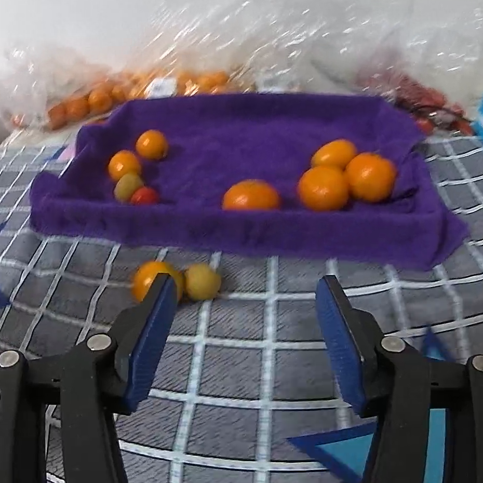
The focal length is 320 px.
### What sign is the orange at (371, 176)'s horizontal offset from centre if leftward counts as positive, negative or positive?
Negative.

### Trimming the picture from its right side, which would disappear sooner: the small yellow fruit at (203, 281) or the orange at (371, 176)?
The orange.

